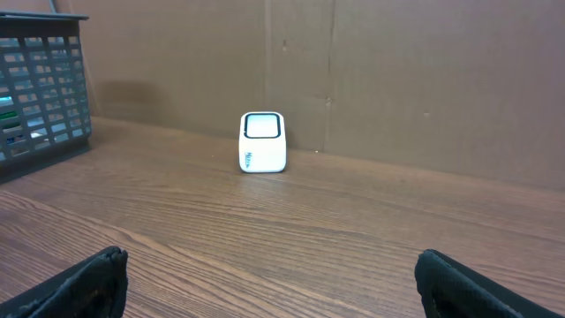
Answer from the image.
Operator: Guess how far the brown cardboard wall @ (398, 79) is from the lens. (Unit: centimeters) Reply in plain English.
Robot: Roughly 53.8 centimetres.
Operator: depth from camera for point (391, 183)
(Unit: centimeters) Reply in plain English.
Robot: Somewhere near 52.5 centimetres.
Operator: Which is closer to the camera if you compare point (149, 57) and point (519, 170)? Reply in plain English.
Robot: Should be point (519, 170).
Operator: Work out how far point (436, 78) is from the camera's viewpoint. (Unit: centimeters) Reply in plain English.
Robot: Looks like 51.1 centimetres.
Operator: Which of point (498, 96) and point (372, 244) is at the greater distance from the camera? Reply in plain English.
Robot: Point (498, 96) is deeper.
